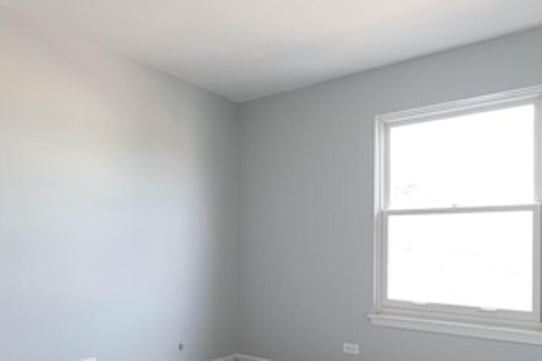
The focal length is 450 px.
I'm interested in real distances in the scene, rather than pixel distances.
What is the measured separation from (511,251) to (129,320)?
2.91 m

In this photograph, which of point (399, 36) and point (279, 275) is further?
point (279, 275)

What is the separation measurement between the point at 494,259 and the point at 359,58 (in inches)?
73.3

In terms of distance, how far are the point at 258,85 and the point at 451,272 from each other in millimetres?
2357

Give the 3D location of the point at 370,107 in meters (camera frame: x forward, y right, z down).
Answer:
(4.28, 0.77, -0.57)

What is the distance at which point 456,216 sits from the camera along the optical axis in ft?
12.9

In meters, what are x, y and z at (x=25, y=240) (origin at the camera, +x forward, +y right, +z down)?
(2.72, -1.65, 0.39)

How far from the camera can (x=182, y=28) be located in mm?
3364

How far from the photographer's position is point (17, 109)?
280 centimetres

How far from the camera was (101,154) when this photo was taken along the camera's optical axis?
11.1 feet

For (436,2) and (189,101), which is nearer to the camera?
(436,2)

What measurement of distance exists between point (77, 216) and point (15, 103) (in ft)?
2.82

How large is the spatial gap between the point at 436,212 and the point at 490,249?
0.47m

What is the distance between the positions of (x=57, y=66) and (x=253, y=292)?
111 inches

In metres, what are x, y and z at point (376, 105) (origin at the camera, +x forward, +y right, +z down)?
(4.26, 0.81, -0.58)

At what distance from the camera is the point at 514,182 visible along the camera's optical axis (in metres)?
3.76

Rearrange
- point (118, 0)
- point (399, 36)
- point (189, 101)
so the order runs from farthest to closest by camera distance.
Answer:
point (189, 101) → point (399, 36) → point (118, 0)

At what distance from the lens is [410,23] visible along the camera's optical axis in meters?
3.53

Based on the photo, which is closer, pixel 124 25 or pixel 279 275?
pixel 124 25

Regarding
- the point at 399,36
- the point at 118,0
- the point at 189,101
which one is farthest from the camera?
the point at 189,101

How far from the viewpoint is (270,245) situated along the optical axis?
4.61 metres

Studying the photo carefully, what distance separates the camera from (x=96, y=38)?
3365 mm

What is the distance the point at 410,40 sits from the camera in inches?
150
